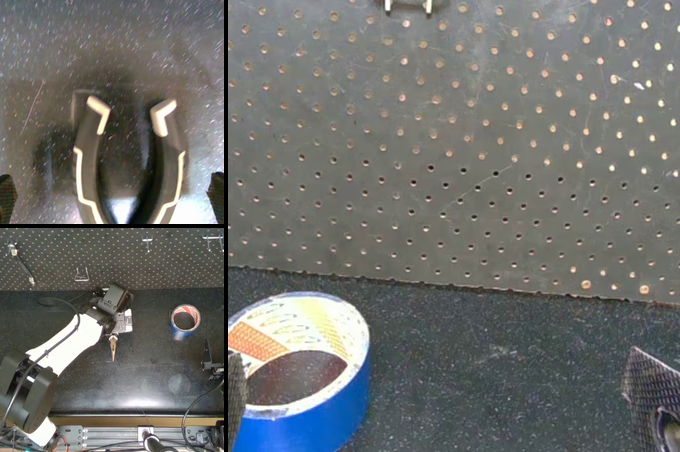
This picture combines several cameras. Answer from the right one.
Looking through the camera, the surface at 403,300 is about 342mm away.
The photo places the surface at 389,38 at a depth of 291mm.
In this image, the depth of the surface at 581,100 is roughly 308mm.
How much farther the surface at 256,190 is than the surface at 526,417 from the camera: 74mm.
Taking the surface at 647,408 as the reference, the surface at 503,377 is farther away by 193mm.
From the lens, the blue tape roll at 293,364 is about 273mm away.
